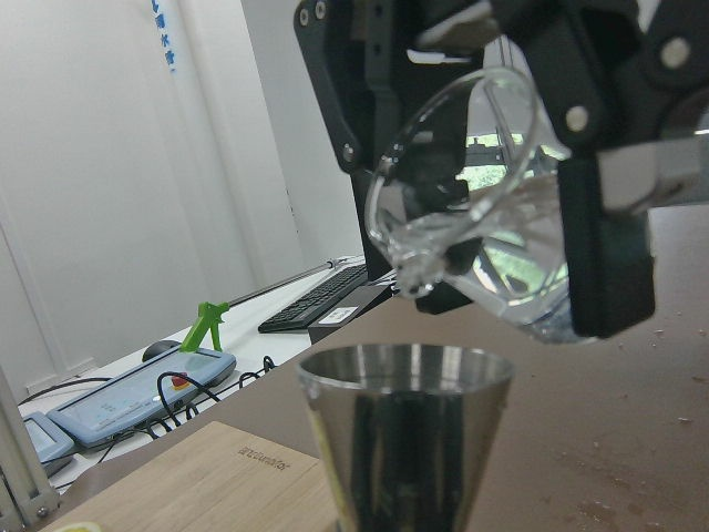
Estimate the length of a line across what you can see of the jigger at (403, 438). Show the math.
Actual size: about 4.4 cm
Edge pixels: (316, 438), (492, 438)
Size in pixels = 492 - 316 = 176 px
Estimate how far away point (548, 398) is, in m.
0.513
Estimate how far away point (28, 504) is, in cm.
47.7
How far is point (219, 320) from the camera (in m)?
1.144
